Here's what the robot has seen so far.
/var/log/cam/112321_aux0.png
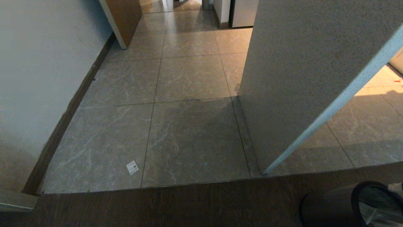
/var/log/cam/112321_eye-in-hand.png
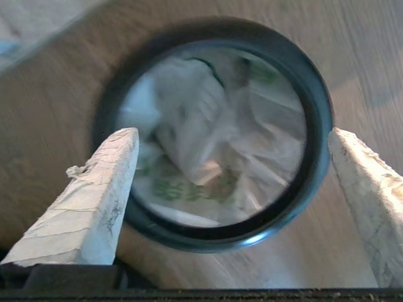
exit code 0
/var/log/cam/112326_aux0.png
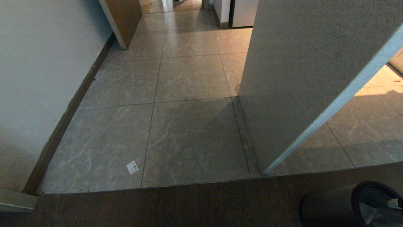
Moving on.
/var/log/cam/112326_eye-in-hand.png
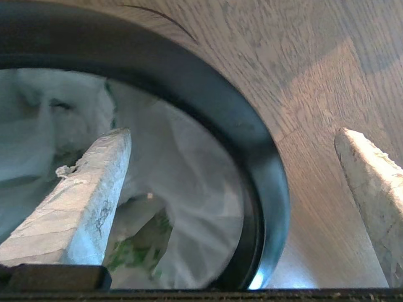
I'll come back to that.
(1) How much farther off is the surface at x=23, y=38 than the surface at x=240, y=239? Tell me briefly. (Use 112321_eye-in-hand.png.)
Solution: Close to 0.220 m.
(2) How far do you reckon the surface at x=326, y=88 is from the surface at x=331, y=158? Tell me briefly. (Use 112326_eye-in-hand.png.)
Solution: About 0.141 m, straight-line.
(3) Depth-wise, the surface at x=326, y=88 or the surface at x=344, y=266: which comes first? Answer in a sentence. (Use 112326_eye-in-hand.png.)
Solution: The surface at x=326, y=88 is nearer.
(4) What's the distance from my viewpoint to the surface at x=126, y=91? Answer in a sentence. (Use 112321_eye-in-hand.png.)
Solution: It's about 0.223 m away.
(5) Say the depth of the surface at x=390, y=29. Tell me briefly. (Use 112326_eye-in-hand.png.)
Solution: Roughly 0.429 m.
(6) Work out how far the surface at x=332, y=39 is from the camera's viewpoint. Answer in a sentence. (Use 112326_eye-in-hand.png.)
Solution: The depth is 0.426 m.
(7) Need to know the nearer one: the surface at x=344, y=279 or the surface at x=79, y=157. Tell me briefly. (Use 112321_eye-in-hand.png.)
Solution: Going with the surface at x=79, y=157.
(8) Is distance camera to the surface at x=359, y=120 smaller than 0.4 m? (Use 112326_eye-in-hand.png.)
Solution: no
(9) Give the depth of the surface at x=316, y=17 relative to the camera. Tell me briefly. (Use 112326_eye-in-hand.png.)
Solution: Depth: 0.412 m.
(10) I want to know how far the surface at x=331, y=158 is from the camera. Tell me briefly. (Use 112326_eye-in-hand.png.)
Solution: 0.516 m from the camera.
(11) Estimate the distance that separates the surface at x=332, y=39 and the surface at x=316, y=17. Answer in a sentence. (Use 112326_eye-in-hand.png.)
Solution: I'd say 0.044 m.
